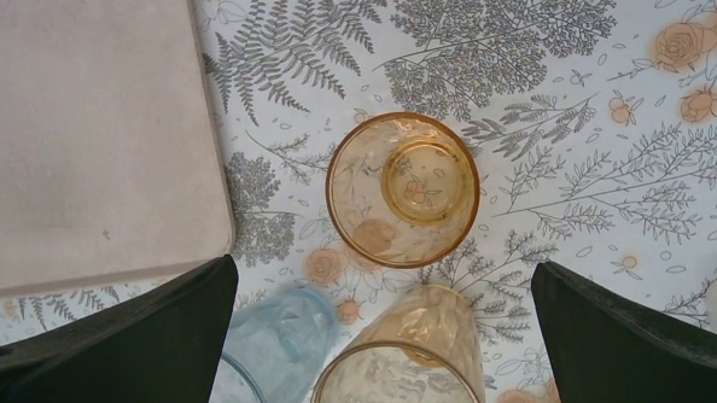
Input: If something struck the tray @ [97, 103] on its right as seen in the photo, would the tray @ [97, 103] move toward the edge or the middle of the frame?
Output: the edge
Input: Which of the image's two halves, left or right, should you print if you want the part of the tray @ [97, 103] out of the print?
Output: right
